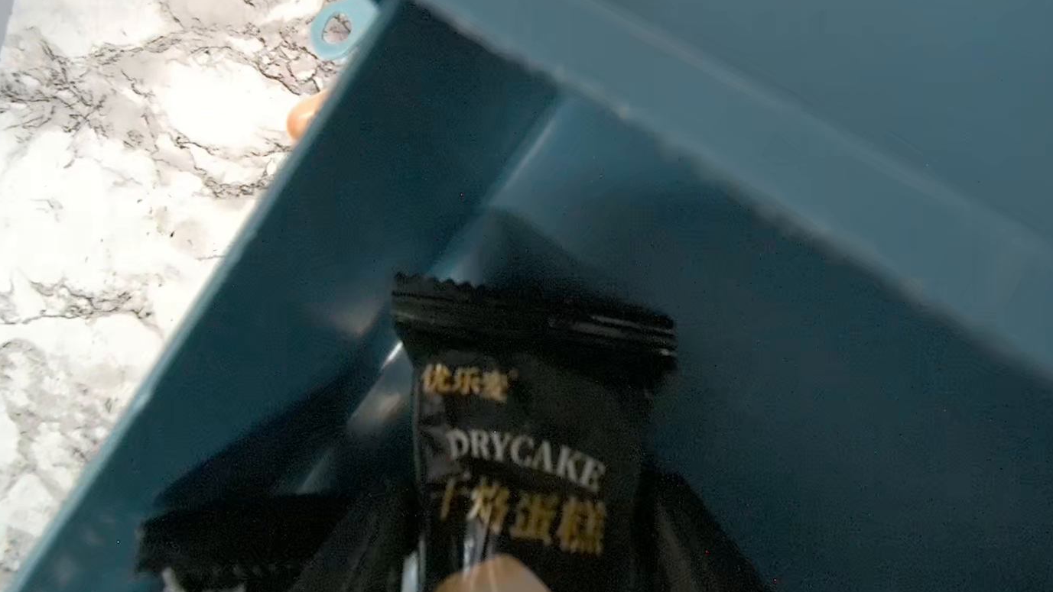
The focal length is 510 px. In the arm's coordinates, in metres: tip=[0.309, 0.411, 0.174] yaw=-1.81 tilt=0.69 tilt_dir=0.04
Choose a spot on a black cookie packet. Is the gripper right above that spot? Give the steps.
Black cookie packet: at (531, 440)
Going straight down, the gripper lands at: (514, 513)
Error right in the picture ≈ 0.007 m
Error up in the picture ≈ 0.015 m
Picture right, in the arm's axes = (cos(yaw), sin(yaw)) = (cos(-1.81), sin(-1.81)) = (-0.237, -0.972)
Picture up, in the arm's axes = (-sin(yaw), cos(yaw)) = (0.972, -0.237)
Move = error right · picture right + error up · picture up = 0.007 · (-0.237, -0.972) + 0.015 · (0.972, -0.237) = (0.013, -0.010) m
Target = tip + move = (0.309, 0.411) + (0.013, -0.010) = (0.322, 0.401) m
Distance to move = √(0.013² + (-0.010)²) = 0.016 m
Lined up (within 0.02 m)? 0.016 < 0.02, so yes
